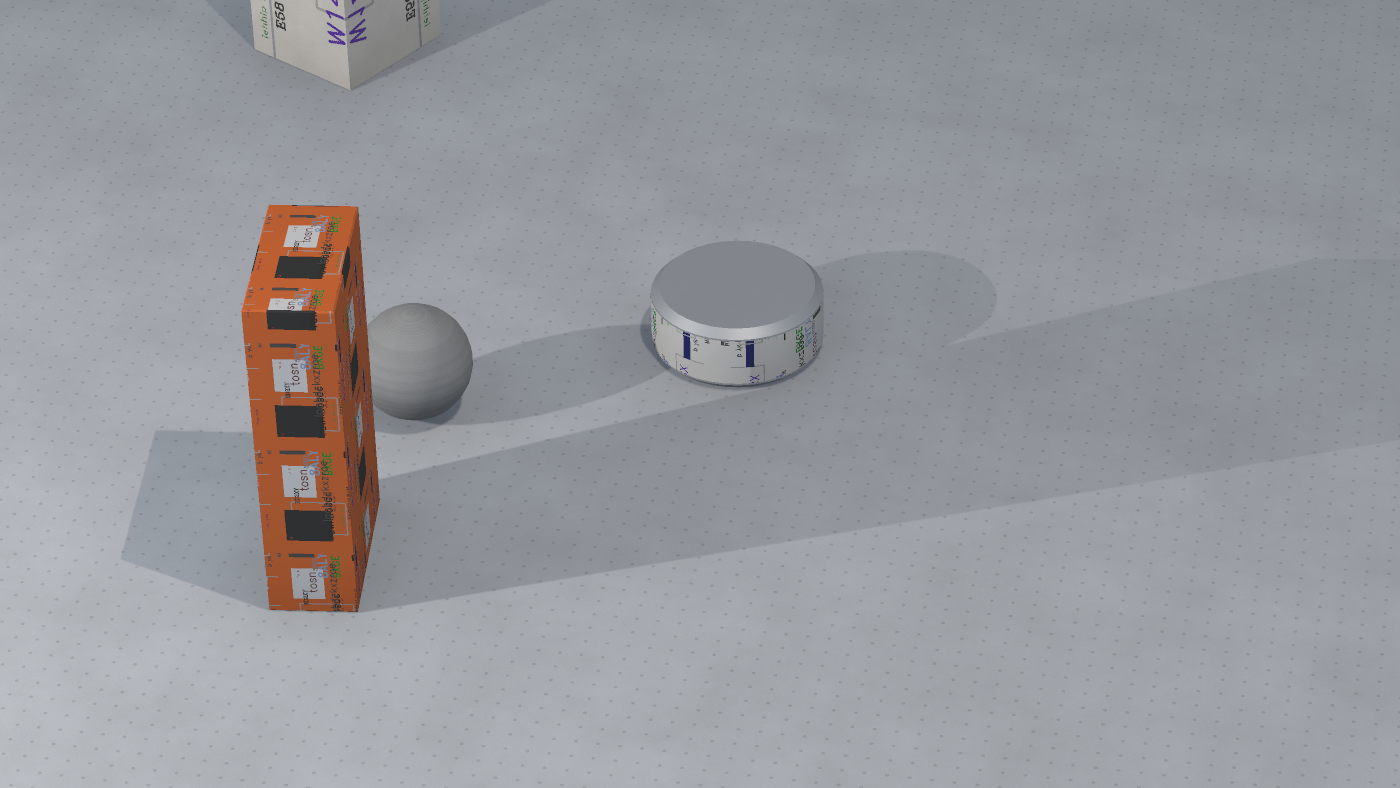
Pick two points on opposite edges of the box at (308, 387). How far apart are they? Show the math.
True size: about 18.6 cm
Edge pixels: (295, 205), (325, 610)
Size in pixels = sqrt((325 - 295)^2 + (610 - 205)^2) = 406 px
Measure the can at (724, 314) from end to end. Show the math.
True size: about 8.4 cm
Edge pixels: (651, 314), (823, 314)
Size in pixels = 823 - 651 = 172 px
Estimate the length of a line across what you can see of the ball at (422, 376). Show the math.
True size: about 5.5 cm
Edge pixels: (417, 303), (425, 418)
Size in pixels = sqrt((425 - 417)^2 + (418 - 303)^2) = 115 px
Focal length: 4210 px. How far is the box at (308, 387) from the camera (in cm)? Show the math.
Distance from the camera = focal length * true size / size in pixels = 4210 * 18.6 / 406 = 192.9 cm
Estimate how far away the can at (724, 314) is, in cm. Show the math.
Distance from the camera = focal length * true size / size in pixels = 4210 * 8.4 / 172 = 205.6 cm
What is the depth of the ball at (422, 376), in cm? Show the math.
Distance from the camera = focal length * true size / size in pixels = 4210 * 5.5 / 115 = 201.3 cm
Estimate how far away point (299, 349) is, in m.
1.834
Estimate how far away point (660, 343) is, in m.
2.066
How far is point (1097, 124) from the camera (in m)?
2.250
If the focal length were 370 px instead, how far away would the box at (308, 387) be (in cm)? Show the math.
Distance from the camera = focal length * true size / size in pixels = 370 * 18.6 / 406 = 17.0 cm
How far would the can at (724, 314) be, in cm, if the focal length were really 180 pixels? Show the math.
Distance from the camera = focal length * true size / size in pixels = 180 * 8.4 / 172 = 8.8 cm
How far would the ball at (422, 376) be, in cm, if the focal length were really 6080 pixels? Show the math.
Distance from the camera = focal length * true size / size in pixels = 6080 * 5.5 / 115 = 290.8 cm
